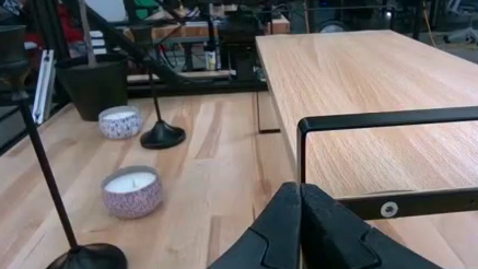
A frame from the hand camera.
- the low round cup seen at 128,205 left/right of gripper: left
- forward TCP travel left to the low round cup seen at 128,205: 224mm
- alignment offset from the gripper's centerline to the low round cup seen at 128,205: left: 157mm / down: 132mm
